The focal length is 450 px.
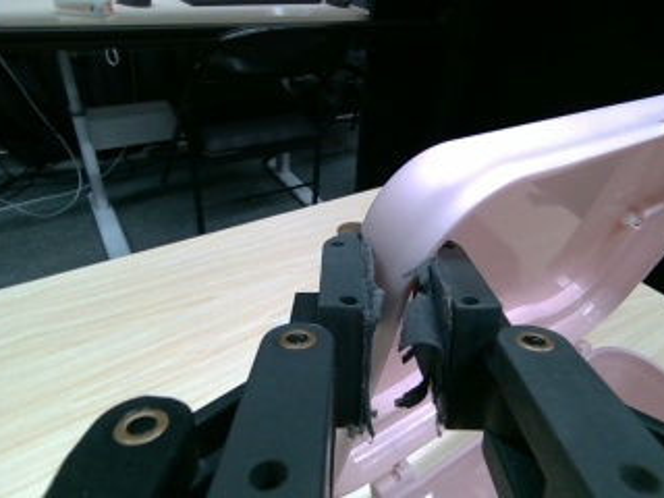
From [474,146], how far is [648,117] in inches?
2.93

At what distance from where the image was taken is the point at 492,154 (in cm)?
9.8

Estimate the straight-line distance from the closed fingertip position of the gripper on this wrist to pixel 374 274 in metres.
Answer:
0.010

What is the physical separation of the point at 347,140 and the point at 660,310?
210.8cm

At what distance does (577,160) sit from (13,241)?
72.05 inches

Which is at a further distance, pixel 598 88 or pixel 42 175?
pixel 42 175

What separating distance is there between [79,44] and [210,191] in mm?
963

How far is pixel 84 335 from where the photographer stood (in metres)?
0.423

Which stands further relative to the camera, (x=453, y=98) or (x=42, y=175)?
(x=42, y=175)

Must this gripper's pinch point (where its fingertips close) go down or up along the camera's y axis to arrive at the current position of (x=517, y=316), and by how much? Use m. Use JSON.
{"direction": "down", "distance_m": 0.030}

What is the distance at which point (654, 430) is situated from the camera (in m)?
0.062

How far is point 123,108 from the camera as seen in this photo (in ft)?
5.099

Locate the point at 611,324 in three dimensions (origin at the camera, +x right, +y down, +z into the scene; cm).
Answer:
(30.2, 8.2, 47.3)

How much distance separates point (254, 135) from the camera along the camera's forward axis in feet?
4.477

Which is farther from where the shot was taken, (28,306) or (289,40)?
(289,40)

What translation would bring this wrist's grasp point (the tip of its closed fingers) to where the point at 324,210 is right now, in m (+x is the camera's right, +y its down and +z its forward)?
(-0.024, -0.061, 0.521)

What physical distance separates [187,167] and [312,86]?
77.7 centimetres

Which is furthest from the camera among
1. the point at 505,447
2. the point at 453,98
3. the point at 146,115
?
the point at 146,115

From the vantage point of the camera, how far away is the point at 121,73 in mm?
1592

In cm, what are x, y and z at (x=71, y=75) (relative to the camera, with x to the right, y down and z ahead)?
(-79.0, -52.7, 139.4)

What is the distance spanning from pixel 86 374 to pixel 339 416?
0.379 metres

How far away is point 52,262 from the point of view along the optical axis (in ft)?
4.836

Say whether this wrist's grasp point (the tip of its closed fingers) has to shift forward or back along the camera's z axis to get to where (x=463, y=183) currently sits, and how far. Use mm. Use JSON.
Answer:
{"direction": "back", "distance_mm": 19}

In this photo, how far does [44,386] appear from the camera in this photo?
37.5 centimetres

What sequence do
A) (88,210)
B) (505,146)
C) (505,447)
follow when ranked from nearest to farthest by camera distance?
(505,447)
(505,146)
(88,210)

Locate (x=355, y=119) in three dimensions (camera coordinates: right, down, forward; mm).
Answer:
(145, -774, 2685)

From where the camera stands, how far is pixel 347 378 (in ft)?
0.260
